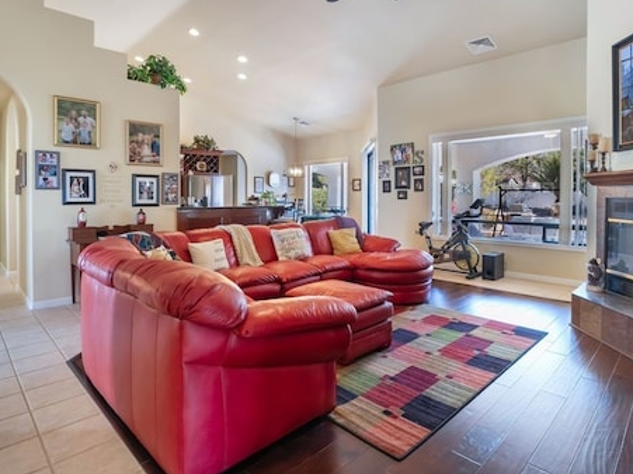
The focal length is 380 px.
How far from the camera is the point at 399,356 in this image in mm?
3013

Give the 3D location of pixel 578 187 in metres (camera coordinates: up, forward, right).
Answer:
(0.70, 5.17, 3.65)

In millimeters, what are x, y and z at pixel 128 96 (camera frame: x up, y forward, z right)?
(1920, 5018, -2544)

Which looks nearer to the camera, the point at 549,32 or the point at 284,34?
the point at 549,32

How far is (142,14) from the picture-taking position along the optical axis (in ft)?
18.0

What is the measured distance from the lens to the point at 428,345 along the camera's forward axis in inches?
127

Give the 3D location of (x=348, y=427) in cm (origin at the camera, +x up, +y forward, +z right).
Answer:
(-103, 212, 18)

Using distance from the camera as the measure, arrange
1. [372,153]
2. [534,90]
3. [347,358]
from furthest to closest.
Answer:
[372,153] → [534,90] → [347,358]

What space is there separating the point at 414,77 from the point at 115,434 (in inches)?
261

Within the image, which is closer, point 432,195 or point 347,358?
point 347,358

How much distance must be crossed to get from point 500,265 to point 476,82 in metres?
2.96

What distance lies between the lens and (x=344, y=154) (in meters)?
9.94

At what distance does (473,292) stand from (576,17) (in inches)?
147

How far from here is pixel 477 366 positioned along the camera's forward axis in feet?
9.34

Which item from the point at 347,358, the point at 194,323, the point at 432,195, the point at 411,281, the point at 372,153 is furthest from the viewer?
the point at 372,153

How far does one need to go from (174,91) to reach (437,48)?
4.07 metres

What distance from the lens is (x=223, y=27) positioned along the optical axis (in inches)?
233

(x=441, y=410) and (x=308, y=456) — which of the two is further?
(x=441, y=410)

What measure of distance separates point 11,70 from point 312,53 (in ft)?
13.7

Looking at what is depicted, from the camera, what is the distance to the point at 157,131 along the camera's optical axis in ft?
17.4

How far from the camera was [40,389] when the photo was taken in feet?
8.54

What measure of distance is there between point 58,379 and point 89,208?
2.74 metres

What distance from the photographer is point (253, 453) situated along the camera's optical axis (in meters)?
1.84
